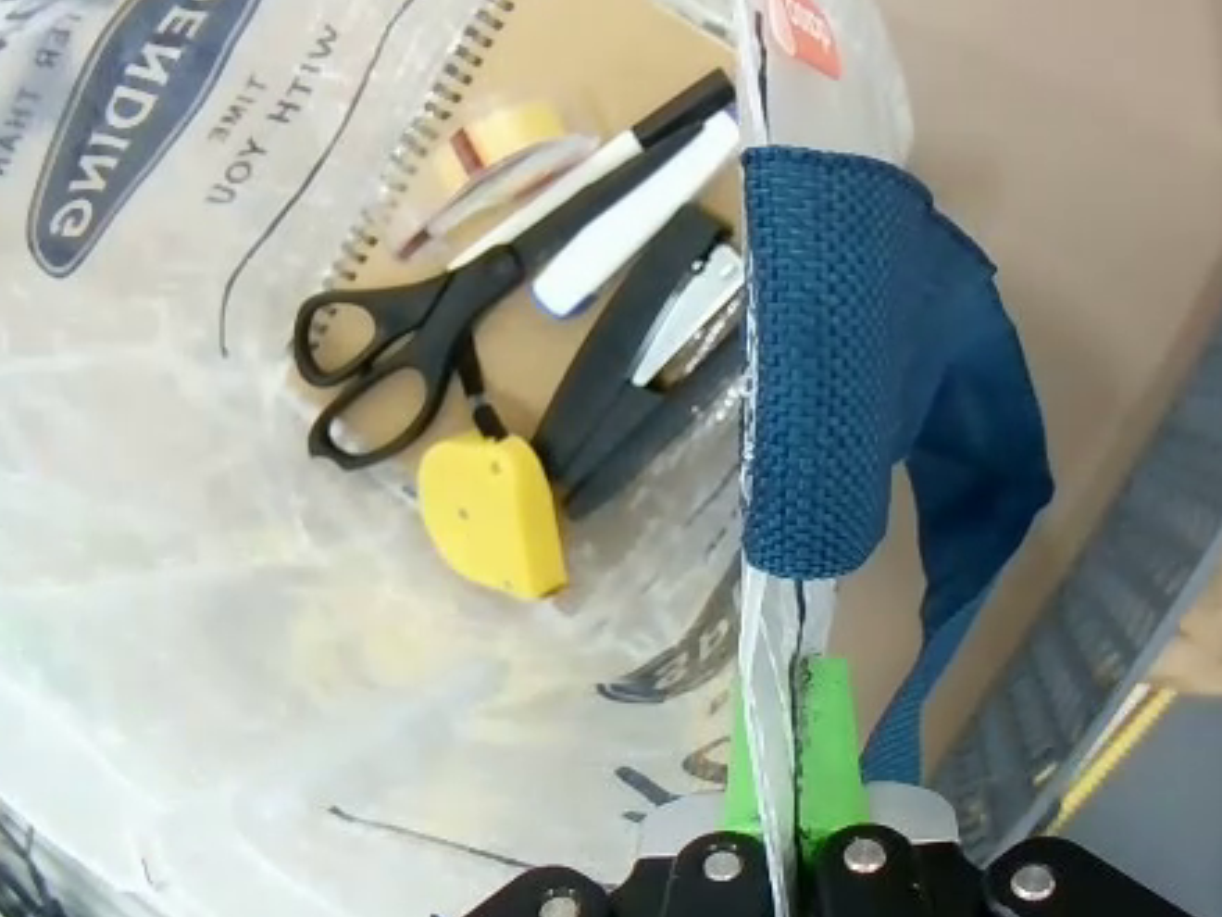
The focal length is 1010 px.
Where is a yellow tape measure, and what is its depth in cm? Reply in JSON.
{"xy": [498, 515], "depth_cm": 35.3}
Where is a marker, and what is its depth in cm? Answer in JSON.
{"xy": [634, 201], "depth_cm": 33.9}
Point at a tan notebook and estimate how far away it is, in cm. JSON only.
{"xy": [545, 59], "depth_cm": 36.9}
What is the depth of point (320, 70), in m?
0.384
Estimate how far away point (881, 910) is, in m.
0.094
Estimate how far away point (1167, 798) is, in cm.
38.2
